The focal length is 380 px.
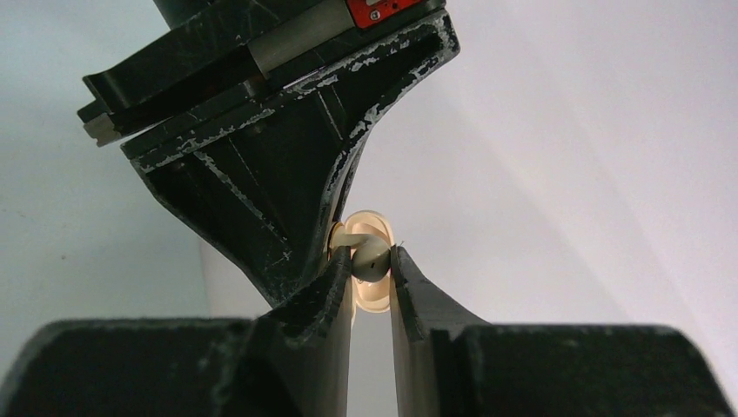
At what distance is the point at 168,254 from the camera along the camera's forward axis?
562mm

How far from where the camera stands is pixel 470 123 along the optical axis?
601mm

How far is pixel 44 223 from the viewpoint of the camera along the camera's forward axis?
0.38 meters

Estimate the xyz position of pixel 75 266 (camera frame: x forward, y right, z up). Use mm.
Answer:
(406, -326, -62)

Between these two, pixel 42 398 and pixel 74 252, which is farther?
pixel 74 252

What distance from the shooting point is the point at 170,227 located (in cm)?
57.7

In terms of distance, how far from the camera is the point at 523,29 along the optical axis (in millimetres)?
584

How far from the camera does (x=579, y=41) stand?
22.53 inches

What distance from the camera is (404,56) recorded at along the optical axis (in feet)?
0.32

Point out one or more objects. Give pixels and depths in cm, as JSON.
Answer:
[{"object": "cream-white earbud", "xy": [370, 261], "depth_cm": 14.3}]

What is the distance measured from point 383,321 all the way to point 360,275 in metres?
0.51

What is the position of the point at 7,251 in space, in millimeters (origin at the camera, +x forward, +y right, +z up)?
(343, -337, -38)

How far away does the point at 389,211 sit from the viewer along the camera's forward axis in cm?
62.3

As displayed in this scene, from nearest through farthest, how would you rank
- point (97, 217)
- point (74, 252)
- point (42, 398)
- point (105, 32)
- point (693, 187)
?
point (42, 398), point (74, 252), point (97, 217), point (105, 32), point (693, 187)

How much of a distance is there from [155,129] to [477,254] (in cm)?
56.5

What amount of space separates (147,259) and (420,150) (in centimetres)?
43.7

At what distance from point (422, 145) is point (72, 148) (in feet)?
1.53

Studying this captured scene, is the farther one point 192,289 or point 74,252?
point 192,289
